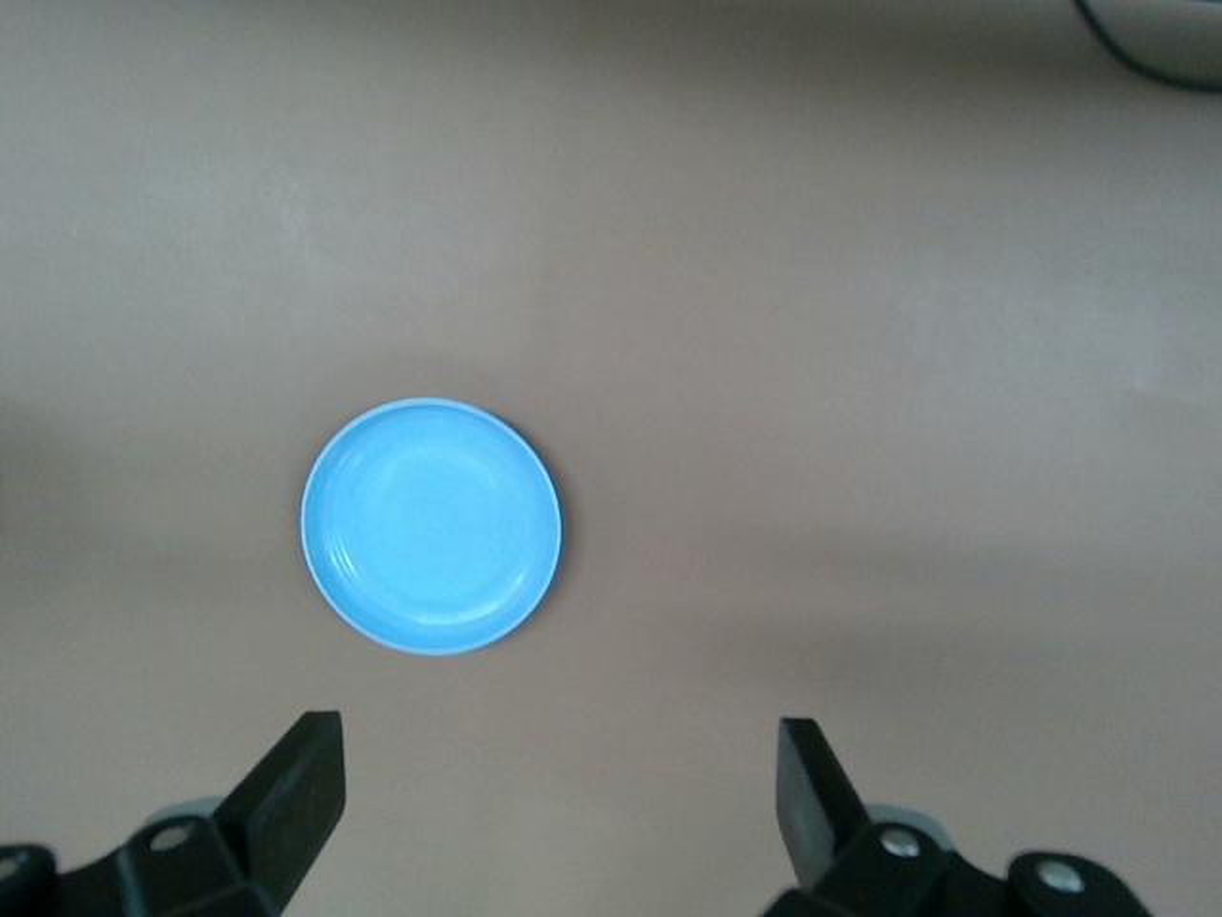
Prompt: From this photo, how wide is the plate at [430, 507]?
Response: 19.8 centimetres

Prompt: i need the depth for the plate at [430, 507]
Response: 57.4 centimetres

